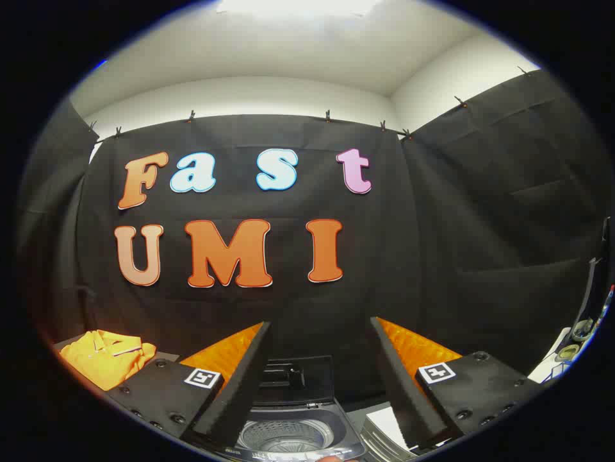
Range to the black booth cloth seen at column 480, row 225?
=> Relative to the camera, the black booth cloth seen at column 480, row 225 sits at a depth of 71.9 cm.
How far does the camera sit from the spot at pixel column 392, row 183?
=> The depth at the spot at pixel column 392, row 183 is 108.4 cm.
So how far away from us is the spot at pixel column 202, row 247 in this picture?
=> From the viewpoint of this photo, the spot at pixel column 202, row 247 is 79.7 cm away.
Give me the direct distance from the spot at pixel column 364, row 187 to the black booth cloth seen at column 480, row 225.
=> Taking depth into account, the spot at pixel column 364, row 187 and the black booth cloth seen at column 480, row 225 are 64.6 cm apart.
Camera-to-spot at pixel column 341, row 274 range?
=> As far as I can tell, the spot at pixel column 341, row 274 is 92.1 cm from the camera.
